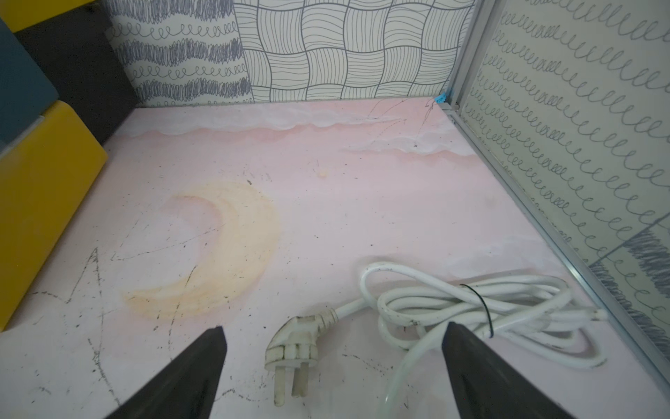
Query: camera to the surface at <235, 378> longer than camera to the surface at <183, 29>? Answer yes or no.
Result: No.
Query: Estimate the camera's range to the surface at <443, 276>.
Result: Approx. 21.5 cm.
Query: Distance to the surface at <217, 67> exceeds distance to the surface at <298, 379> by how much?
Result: Approx. 25.8 cm.
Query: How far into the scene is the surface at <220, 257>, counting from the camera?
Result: Approx. 22.3 cm.
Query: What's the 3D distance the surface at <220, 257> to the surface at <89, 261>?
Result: Approx. 12.0 cm.
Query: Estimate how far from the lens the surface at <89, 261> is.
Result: Approx. 21.9 cm.
